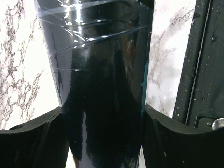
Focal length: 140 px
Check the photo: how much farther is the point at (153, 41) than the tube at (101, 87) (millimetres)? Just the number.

165

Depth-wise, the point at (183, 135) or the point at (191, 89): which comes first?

point at (183, 135)

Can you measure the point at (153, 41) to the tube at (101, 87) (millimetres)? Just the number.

199

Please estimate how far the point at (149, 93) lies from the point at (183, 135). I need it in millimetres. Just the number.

192

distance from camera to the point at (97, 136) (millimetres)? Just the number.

90

